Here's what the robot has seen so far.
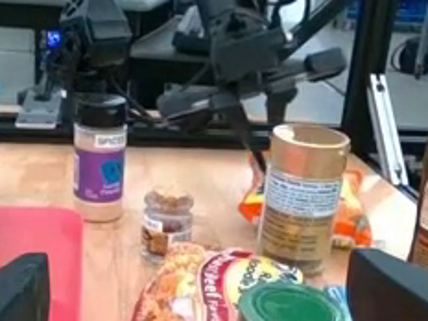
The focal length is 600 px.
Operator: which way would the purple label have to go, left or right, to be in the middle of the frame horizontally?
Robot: right
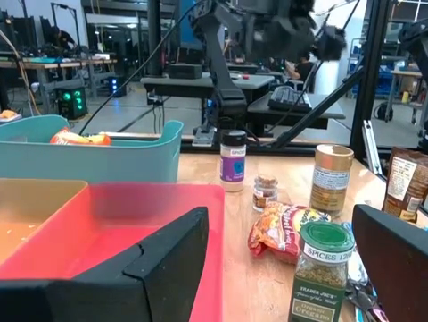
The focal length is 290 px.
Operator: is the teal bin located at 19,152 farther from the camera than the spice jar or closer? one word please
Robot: farther
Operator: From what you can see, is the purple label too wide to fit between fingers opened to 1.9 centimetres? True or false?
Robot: true
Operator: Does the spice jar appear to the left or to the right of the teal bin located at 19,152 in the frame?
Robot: right
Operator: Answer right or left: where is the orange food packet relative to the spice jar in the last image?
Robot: left
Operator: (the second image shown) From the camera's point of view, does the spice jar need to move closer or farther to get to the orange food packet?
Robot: farther
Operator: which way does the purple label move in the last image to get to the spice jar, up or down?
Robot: down
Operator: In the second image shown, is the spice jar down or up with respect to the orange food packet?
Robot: down
